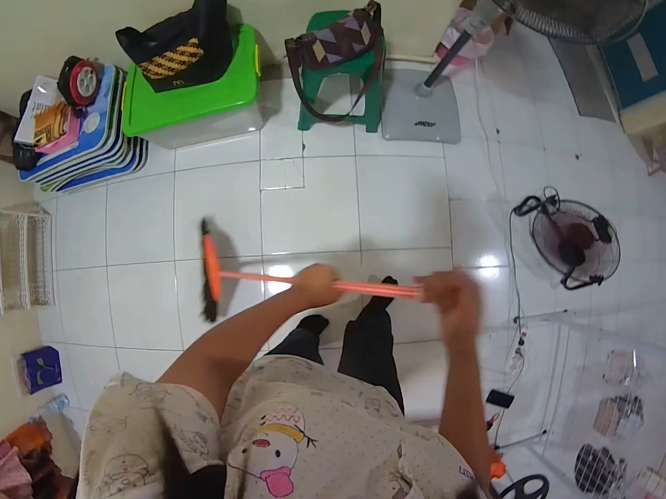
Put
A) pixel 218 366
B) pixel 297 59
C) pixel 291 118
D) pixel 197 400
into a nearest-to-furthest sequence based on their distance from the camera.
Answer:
pixel 197 400, pixel 218 366, pixel 297 59, pixel 291 118

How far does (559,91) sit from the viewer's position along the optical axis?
1336 millimetres

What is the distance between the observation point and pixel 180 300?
1.230 metres

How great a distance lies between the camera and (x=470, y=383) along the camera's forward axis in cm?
36.6

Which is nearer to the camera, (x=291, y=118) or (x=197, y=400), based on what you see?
(x=197, y=400)

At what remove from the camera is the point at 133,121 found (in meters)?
0.941

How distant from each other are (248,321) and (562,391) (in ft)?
5.539

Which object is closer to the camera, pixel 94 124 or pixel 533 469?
pixel 94 124

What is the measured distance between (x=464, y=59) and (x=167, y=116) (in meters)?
1.312

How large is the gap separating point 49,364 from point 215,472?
1842mm

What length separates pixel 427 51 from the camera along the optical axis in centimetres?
117.6

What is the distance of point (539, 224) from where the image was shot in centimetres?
122.2

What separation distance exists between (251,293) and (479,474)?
108.3cm

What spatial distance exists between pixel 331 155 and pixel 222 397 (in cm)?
111.4

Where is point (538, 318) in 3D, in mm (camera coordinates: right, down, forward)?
(990, 313, 1288)

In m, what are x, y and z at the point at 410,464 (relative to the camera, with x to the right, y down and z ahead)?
(0.065, 0.180, 0.220)

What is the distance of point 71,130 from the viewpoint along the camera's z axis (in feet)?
2.747

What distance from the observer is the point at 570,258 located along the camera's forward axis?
110.4 centimetres

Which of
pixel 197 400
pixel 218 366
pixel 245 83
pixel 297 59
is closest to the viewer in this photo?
pixel 197 400

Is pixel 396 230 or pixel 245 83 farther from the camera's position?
pixel 396 230

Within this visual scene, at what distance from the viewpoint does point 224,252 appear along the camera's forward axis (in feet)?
4.166

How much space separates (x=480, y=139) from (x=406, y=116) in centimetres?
37.9

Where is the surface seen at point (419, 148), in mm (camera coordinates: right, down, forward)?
(366, -433, 1287)
